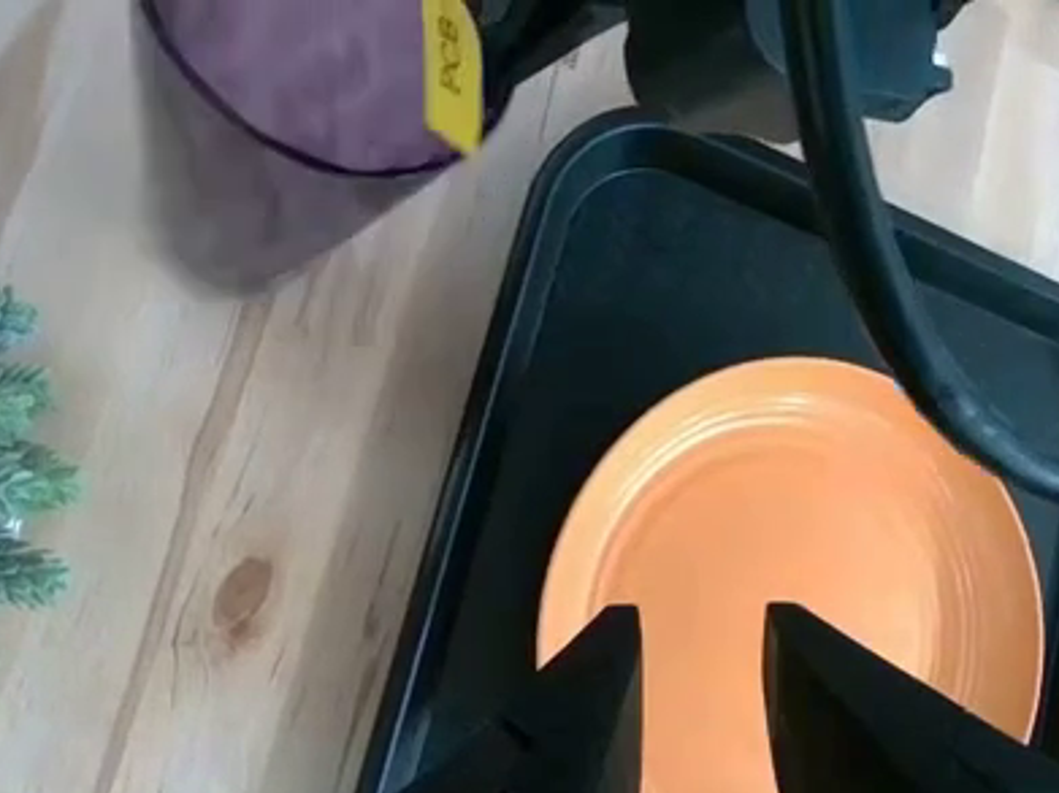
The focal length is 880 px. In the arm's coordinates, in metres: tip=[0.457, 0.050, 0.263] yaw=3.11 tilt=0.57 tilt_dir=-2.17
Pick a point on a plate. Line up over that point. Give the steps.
Plate: at (784, 491)
Going straight down, the gripper lands at: (446, 606)
Offset right in the picture: about 0.155 m
Offset up in the picture: about 0.053 m
Picture right, in the arm's axes = (cos(yaw), sin(yaw)) = (cos(3.11), sin(3.11)) = (-1.000, 0.032)
Picture up, in the arm's axes = (-sin(yaw), cos(yaw)) = (-0.032, -1.000)
Move = offset right * picture right + offset up * picture up = 0.155 * (-1.000, 0.032) + 0.053 * (-0.032, -1.000) = (-0.157, -0.048) m
Goal = tip + move = (0.457, 0.050) + (-0.157, -0.048) = (0.300, 0.002) m
Length of the move = sqrt((-0.157)^2 + (-0.048)^2) = 0.164 m
Lined up already (within 0.02 m)? 0.164 >= 0.02, so no
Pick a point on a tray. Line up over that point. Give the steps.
Tray: at (670, 280)
Going straight down, the gripper lands at: (446, 606)
Offset right in the picture: about 0.099 m
Offset up in the picture: about 0.149 m
Picture right, in the arm's axes = (cos(yaw), sin(yaw)) = (cos(3.11), sin(3.11)) = (-1.000, 0.032)
Picture up, in the arm's axes = (-sin(yaw), cos(yaw)) = (-0.032, -1.000)
Move = offset right * picture right + offset up * picture up = 0.099 * (-1.000, 0.032) + 0.149 * (-0.032, -1.000) = (-0.104, -0.146) m
Goal = tip + move = (0.457, 0.050) + (-0.104, -0.146) = (0.353, -0.096) m
Length of the move = sqrt((-0.104)^2 + (-0.146)^2) = 0.179 m
Lined up already (within 0.02 m)? 0.179 >= 0.02, so no
